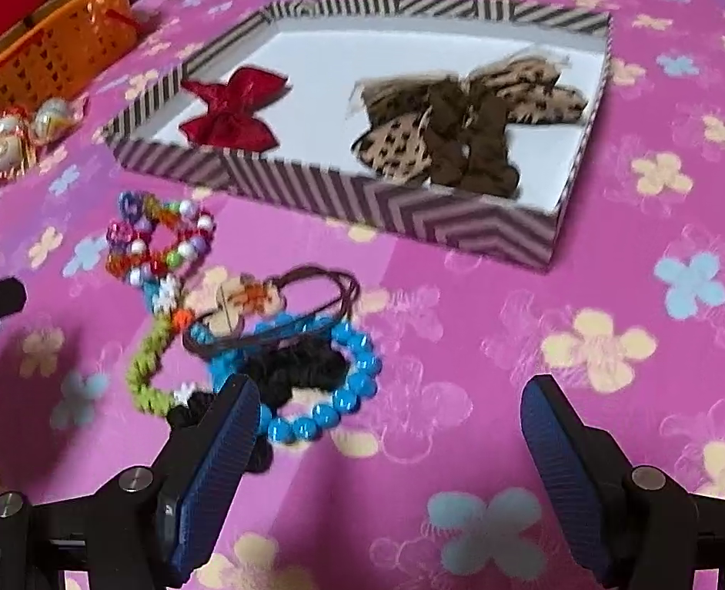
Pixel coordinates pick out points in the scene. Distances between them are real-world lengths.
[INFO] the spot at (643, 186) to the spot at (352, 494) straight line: 205 mm
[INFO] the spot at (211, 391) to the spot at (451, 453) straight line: 101 mm
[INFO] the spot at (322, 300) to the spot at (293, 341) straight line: 30 mm
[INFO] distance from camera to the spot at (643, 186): 214 mm
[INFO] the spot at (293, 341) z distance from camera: 194 mm
